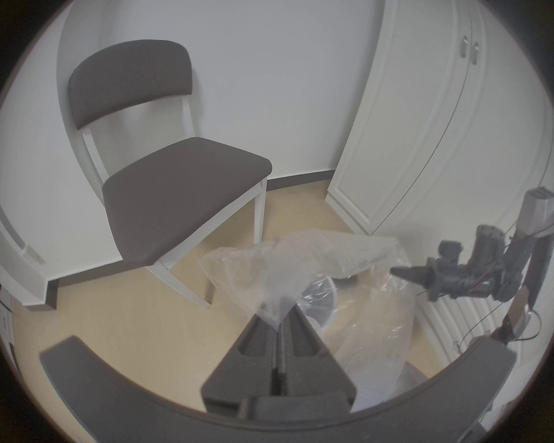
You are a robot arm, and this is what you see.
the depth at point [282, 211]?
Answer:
About 88.5 cm.
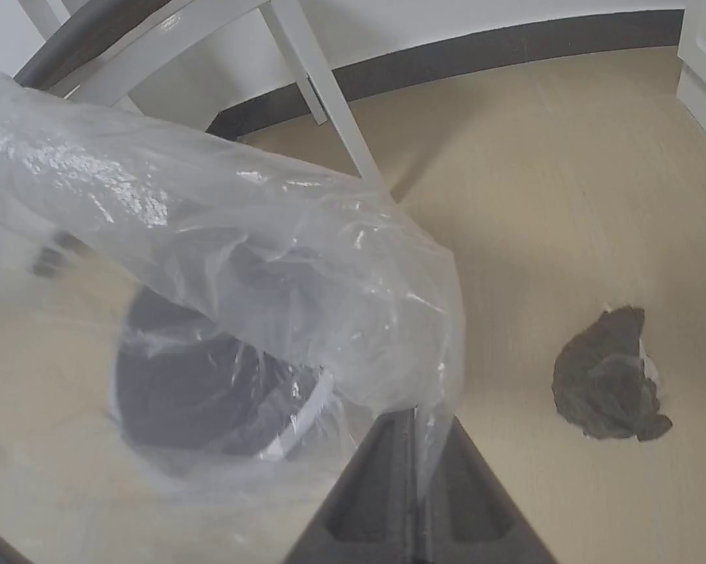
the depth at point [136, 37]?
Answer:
About 25.5 cm.
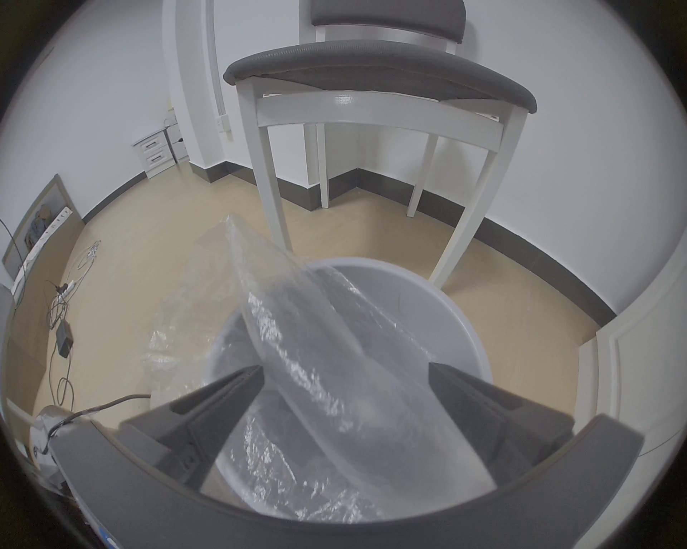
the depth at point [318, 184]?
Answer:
About 62.3 cm.
